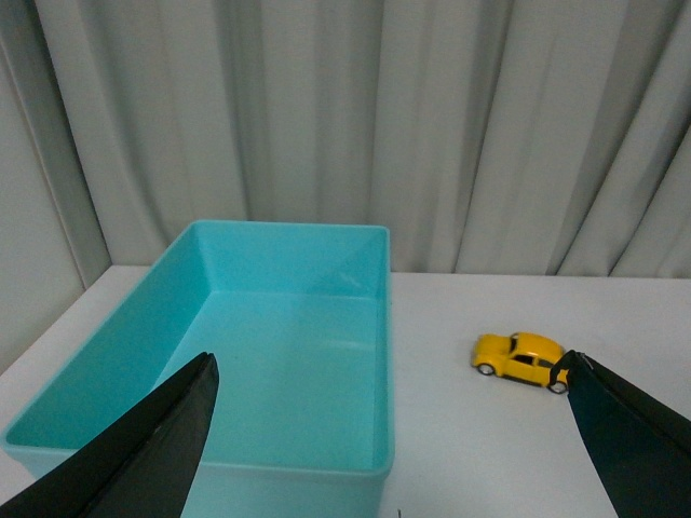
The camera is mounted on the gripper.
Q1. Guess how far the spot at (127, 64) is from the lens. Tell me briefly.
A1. Measured from the camera, the spot at (127, 64) is 481 mm away.

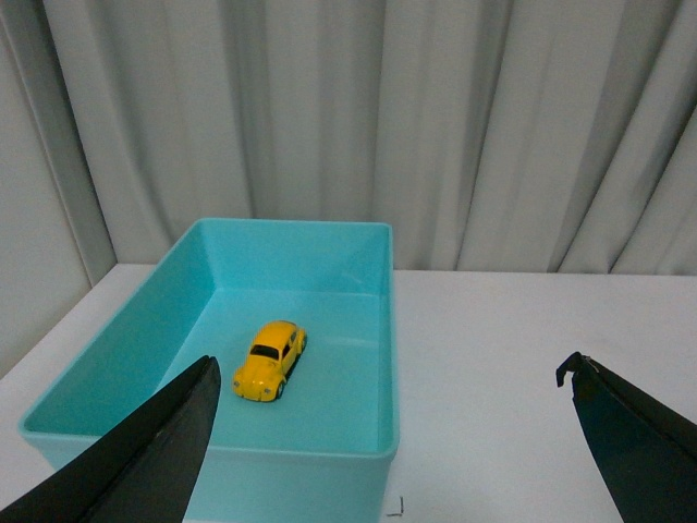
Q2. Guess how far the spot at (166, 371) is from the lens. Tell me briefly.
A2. Measured from the camera, the spot at (166, 371) is 446 mm away.

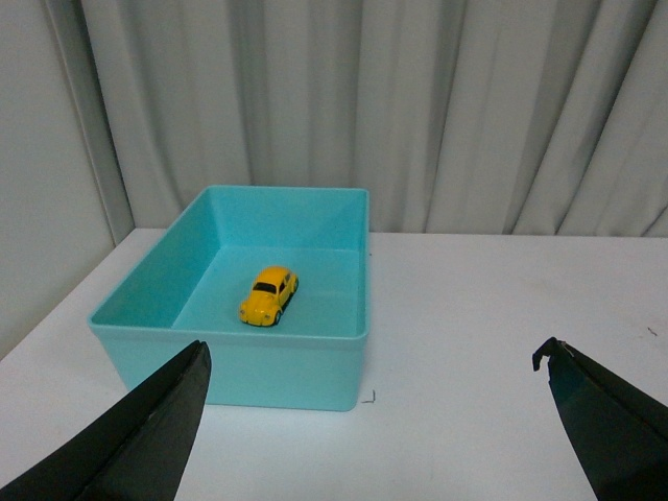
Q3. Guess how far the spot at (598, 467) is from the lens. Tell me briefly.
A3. Measured from the camera, the spot at (598, 467) is 84 mm away.

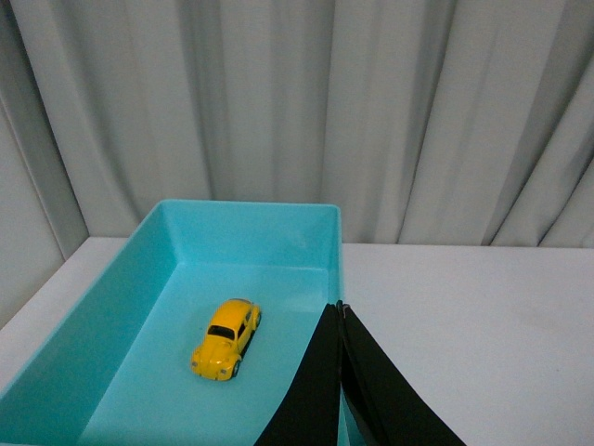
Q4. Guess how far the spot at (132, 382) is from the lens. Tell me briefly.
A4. Measured from the camera, the spot at (132, 382) is 376 mm away.

